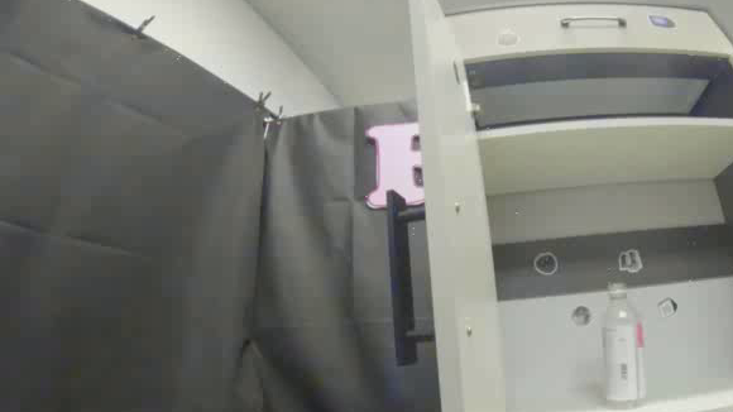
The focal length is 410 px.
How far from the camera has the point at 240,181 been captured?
125.5cm

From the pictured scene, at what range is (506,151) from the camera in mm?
642

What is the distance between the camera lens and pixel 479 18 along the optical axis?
679 mm

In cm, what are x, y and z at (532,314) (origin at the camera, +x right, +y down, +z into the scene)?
(31.9, 22.8, 70.2)

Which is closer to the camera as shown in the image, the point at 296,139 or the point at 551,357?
the point at 551,357

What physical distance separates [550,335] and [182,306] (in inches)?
32.98

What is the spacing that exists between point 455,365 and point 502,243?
583 mm

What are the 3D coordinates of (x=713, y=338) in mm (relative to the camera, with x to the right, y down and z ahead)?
(682, 256, 539)

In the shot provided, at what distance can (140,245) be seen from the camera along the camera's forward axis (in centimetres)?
85.1

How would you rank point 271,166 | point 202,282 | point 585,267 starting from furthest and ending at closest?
point 271,166
point 202,282
point 585,267

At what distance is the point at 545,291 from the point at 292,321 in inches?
26.44

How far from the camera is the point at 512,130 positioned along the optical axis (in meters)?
0.60

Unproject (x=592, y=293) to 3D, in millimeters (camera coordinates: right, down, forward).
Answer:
(432, 176, 671)

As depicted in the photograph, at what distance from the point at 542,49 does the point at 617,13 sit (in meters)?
0.19

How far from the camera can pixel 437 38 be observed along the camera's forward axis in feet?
1.35

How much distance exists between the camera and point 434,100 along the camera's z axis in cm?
31.8

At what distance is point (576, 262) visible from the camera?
704 mm

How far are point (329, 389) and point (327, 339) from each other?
152 mm

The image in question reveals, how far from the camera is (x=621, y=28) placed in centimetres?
55.4

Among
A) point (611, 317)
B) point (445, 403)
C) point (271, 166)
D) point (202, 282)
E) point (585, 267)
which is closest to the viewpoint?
point (445, 403)

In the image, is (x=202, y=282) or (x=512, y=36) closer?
(x=512, y=36)

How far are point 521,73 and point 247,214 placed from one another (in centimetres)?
90.1
